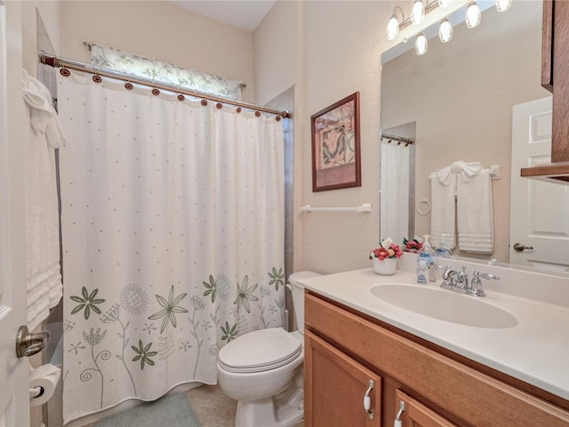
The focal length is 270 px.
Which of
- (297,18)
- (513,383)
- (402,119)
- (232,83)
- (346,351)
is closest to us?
(513,383)

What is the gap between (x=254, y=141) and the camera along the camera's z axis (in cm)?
197

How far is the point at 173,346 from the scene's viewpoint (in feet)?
5.54

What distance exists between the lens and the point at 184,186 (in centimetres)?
173

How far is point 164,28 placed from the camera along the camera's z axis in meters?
2.23

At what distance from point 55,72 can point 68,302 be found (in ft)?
3.97

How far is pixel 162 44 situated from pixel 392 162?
2113 millimetres

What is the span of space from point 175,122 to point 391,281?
1539 mm

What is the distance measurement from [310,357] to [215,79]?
235 centimetres

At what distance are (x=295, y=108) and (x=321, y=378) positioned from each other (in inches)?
67.9

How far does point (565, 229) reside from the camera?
2.78ft

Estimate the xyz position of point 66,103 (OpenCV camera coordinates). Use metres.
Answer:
(-1.14, -0.57, 1.43)

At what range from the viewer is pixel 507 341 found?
612mm

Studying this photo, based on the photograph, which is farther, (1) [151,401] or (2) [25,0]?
(1) [151,401]

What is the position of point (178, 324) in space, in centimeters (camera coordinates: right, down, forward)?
(-67, 70, 170)

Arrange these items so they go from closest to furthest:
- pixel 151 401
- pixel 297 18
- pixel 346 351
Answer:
pixel 346 351 → pixel 151 401 → pixel 297 18

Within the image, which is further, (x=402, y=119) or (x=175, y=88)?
(x=175, y=88)

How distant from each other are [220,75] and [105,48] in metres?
0.87

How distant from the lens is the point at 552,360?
1.75ft

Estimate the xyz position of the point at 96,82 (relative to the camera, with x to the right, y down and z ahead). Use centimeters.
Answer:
(-102, -71, 148)

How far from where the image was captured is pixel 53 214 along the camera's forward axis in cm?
114

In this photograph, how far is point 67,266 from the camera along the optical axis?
1.42m

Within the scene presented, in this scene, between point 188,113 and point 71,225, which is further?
point 188,113
